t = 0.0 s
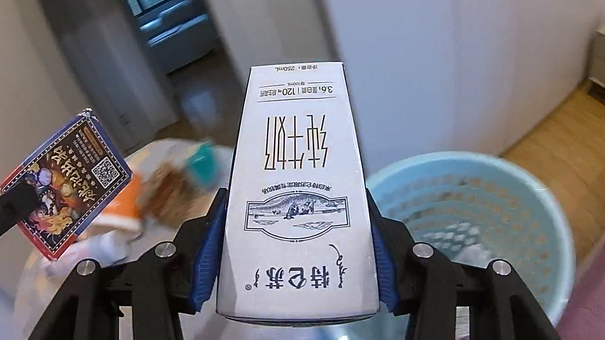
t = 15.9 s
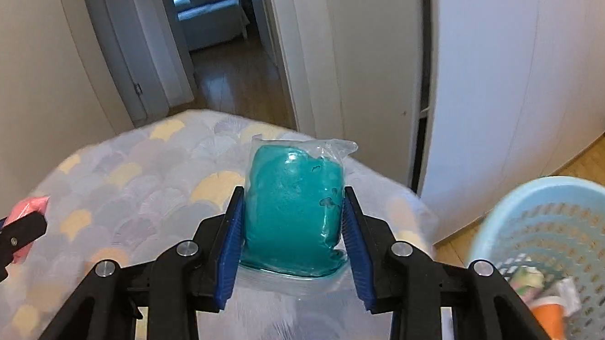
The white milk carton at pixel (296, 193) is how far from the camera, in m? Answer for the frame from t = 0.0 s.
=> about 0.103 m
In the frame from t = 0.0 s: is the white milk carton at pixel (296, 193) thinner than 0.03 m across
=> no
